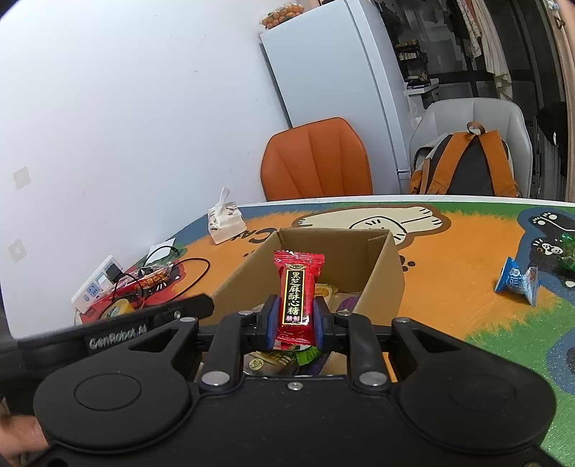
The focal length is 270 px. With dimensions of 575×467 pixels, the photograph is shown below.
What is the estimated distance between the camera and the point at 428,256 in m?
0.364

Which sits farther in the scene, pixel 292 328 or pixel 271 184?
pixel 271 184

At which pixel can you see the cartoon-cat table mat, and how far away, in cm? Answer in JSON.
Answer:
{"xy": [459, 272], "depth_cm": 31.0}

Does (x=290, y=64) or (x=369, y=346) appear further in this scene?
(x=290, y=64)

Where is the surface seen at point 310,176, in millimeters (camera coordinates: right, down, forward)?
(70, -272, 1186)

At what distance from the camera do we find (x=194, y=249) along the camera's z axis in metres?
0.673

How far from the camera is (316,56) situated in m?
0.999

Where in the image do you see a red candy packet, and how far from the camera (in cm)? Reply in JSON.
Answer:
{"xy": [296, 297], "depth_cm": 13.7}

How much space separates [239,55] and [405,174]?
3.084 feet

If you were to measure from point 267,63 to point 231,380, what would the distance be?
4.708ft

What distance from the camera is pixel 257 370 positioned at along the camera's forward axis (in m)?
0.210

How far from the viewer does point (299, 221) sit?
615 millimetres

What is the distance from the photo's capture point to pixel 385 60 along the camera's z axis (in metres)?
0.942

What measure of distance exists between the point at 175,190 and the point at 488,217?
0.911 metres

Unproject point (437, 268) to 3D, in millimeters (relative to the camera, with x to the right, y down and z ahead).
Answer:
(197, 44, 334)

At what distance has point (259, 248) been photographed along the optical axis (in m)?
0.325

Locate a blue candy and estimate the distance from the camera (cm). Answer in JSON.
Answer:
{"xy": [518, 282], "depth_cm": 22.4}

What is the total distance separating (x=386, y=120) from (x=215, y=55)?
0.786 m

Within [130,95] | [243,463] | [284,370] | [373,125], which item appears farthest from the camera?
[373,125]

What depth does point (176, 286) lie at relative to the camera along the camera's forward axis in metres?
0.523

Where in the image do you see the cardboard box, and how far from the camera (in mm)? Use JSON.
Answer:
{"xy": [382, 272], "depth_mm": 230}
